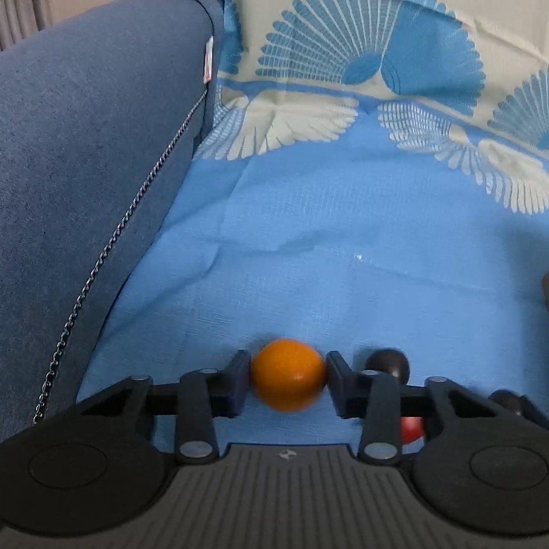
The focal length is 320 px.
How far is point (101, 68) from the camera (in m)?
0.136
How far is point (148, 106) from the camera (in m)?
0.187
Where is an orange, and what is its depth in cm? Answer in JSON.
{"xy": [288, 370], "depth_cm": 13.0}
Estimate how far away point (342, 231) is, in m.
0.231
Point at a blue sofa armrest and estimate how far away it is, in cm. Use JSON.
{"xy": [70, 119], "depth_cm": 12.0}
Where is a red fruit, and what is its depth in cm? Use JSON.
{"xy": [412, 429], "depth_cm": 13.8}
